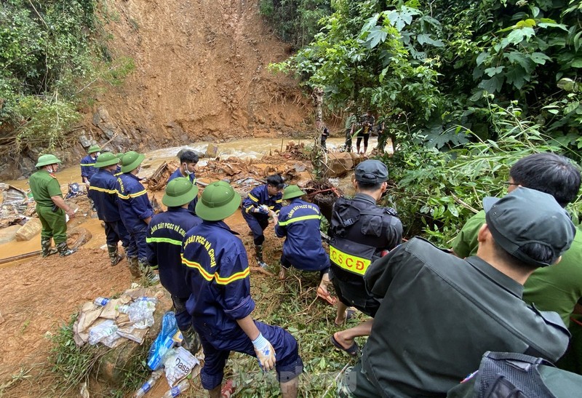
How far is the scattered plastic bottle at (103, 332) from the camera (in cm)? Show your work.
Endpoints: (88, 336), (119, 336)
Real size ≈ 29.4 cm
Apparent size = 119 - 88 = 31 px
Focal length ≈ 280 px
Distance from the camera = focal length · real size / apparent size = 280 · 29.4 / 31 = 265.5 cm
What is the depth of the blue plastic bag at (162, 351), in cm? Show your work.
Endpoints: (169, 336), (150, 369)
Real size ≈ 37.2 cm
Apparent size = √((169 - 150)² + (369 - 336)²) = 38 px
Distance from the camera = focal length · real size / apparent size = 280 · 37.2 / 38 = 274.1 cm
